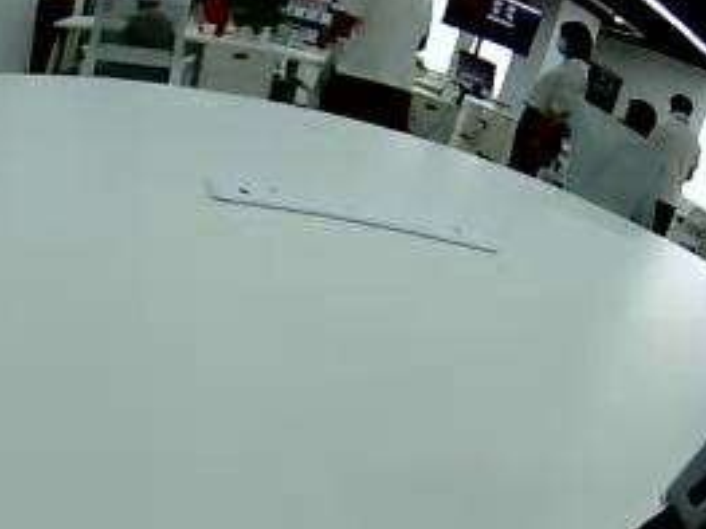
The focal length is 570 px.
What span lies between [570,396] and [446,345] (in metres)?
0.09

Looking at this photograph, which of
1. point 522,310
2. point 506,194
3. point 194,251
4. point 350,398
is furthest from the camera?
point 506,194

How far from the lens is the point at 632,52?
6032 millimetres

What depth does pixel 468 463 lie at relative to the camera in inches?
9.70

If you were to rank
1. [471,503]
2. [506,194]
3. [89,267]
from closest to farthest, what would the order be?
[471,503] → [89,267] → [506,194]

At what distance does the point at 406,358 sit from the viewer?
1.015 feet

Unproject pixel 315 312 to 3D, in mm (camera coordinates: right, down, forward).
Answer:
(-22, 28, 324)

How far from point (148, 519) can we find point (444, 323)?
238 millimetres

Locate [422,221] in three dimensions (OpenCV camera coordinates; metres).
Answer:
(0.066, -0.042, 0.536)

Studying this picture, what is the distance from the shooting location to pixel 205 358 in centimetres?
25.6

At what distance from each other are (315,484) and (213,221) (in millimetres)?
242

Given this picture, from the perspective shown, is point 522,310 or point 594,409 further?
point 522,310

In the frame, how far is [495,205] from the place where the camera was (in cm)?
69.5

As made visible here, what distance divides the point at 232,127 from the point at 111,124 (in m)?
0.15

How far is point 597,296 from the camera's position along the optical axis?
527 millimetres

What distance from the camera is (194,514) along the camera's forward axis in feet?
0.58

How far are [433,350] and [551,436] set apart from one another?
0.277 feet

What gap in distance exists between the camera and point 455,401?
0.943ft

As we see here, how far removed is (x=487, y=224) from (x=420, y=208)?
8.4 centimetres

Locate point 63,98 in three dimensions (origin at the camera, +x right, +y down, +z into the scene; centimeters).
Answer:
(-36.3, -23.8, 66.1)

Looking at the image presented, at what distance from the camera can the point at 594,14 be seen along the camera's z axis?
19.328 ft

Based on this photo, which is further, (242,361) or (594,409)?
(594,409)

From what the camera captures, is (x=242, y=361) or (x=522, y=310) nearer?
(x=242, y=361)
